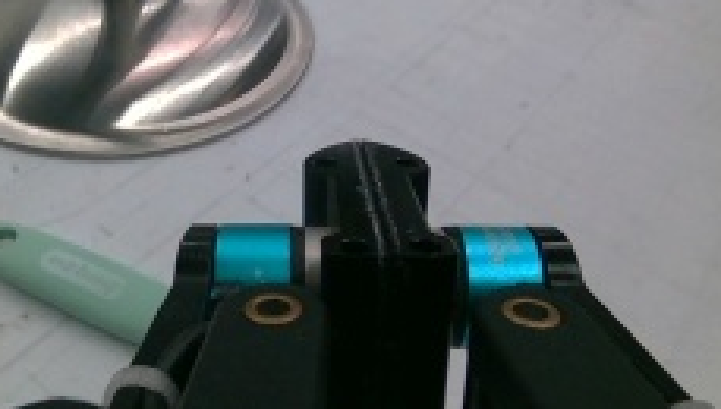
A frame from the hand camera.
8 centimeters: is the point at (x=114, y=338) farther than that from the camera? Yes
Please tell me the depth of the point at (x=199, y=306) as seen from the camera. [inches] Around 2.9 inches
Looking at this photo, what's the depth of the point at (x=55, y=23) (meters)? Around 0.237 meters
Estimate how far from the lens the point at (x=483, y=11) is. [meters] Around 0.308 meters
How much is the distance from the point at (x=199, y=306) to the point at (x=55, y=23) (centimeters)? Around 20.4 centimeters
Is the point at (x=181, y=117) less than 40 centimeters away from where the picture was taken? Yes
